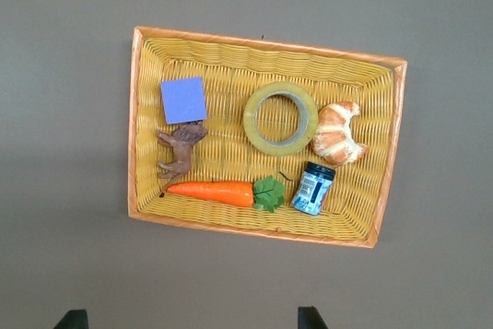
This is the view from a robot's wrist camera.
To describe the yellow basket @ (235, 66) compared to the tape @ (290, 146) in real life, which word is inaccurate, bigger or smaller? Smaller.
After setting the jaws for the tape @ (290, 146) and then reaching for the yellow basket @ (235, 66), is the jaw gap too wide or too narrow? Too narrow.
